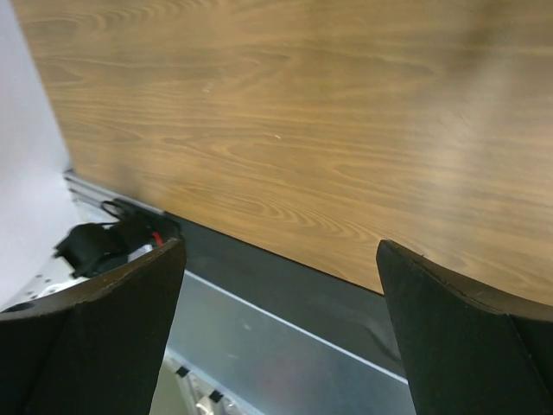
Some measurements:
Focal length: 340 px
Okay, the surface at x=256, y=392 versus the surface at x=136, y=276: which one's closer to the camera?

The surface at x=136, y=276.

So how far away from us is the surface at x=288, y=296 in this picture?

Approx. 46.4 centimeters.

How far from the camera would you say the surface at x=266, y=310 is?

Approx. 50.4 centimeters.

